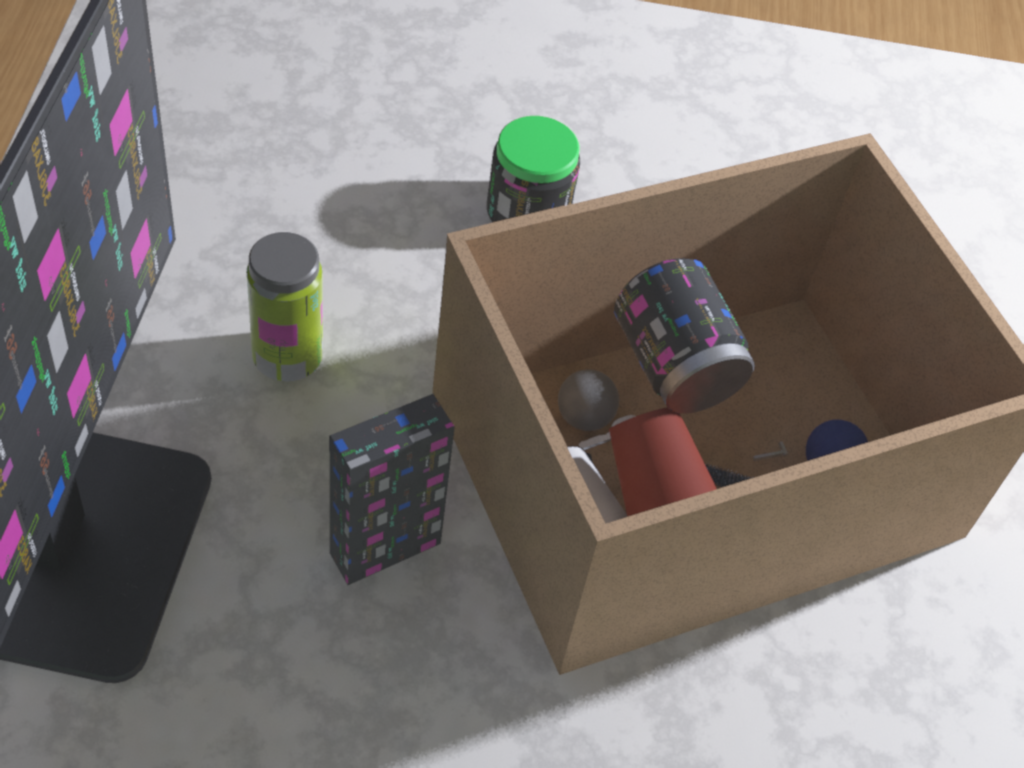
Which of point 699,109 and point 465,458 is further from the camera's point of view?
point 699,109

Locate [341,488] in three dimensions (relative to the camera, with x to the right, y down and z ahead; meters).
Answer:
(-0.131, 0.081, 1.164)

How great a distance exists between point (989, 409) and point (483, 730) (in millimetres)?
469

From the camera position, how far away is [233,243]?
1.47m

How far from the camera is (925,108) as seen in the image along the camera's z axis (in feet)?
5.53

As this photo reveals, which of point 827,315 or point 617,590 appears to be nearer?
point 617,590

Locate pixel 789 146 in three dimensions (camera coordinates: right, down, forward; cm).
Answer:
(29.9, -25.6, 162.8)

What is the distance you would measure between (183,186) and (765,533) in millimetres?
700

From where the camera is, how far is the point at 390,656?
123.4 cm

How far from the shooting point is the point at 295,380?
1378 millimetres

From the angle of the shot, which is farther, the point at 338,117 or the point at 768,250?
the point at 338,117

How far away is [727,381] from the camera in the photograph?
48.13 inches

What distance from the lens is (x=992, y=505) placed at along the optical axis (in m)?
1.38

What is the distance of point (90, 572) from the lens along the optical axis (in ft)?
4.07

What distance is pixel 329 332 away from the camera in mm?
1421

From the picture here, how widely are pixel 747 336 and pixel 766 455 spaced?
14.1 centimetres

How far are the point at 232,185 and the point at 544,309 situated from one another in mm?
383
